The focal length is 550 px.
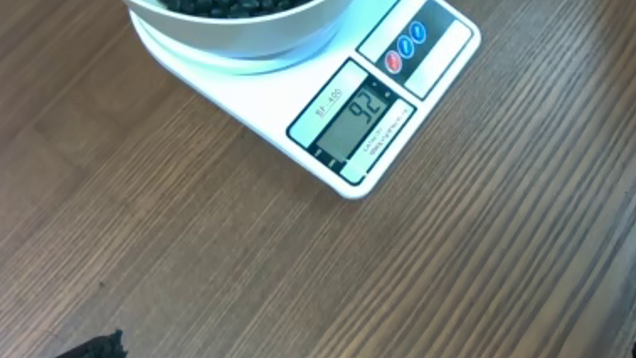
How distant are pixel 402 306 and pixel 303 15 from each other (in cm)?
17.4

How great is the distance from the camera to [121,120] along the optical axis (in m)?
0.362

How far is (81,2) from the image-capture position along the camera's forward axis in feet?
1.278

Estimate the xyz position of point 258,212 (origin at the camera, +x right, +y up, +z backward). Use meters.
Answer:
(-0.035, -0.020, -0.342)

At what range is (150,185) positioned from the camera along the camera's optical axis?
348 millimetres

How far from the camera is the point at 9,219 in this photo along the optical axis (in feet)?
1.129

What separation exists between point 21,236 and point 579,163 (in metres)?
0.348

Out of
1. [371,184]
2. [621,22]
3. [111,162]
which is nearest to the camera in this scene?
[371,184]

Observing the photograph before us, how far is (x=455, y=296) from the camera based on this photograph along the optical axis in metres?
0.323

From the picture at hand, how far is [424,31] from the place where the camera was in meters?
0.358

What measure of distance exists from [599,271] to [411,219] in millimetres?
125

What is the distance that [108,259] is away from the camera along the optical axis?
335mm

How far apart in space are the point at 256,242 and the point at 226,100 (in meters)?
0.089

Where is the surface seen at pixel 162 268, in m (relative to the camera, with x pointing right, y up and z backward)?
(-0.089, -0.052, -0.333)

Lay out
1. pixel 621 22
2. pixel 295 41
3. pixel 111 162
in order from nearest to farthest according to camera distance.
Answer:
1. pixel 295 41
2. pixel 111 162
3. pixel 621 22

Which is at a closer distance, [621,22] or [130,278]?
[130,278]

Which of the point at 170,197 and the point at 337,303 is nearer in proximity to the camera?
the point at 337,303

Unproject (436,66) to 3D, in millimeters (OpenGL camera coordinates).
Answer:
(78, 74, -352)

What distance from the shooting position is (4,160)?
0.355 meters

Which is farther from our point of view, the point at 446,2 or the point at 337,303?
the point at 446,2

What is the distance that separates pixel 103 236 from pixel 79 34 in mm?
139

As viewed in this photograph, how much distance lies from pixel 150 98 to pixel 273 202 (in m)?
0.105

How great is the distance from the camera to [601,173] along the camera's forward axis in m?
0.345
